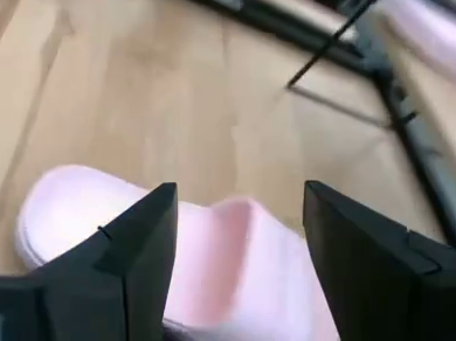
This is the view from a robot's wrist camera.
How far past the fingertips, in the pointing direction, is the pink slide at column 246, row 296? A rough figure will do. About 8 centimetres
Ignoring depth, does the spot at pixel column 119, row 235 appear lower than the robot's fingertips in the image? Yes
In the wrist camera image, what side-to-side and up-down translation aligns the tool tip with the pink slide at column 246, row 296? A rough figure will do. 2 centimetres to the right, 12 centimetres down
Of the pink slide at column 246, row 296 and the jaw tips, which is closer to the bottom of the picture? The pink slide at column 246, row 296
